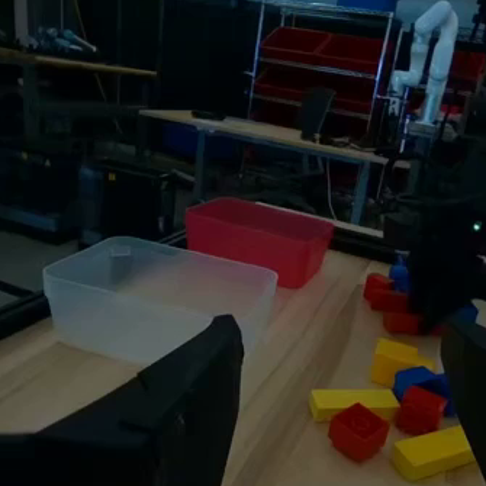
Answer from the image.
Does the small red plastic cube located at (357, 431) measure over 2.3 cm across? Yes
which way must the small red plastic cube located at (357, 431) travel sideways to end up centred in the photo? left
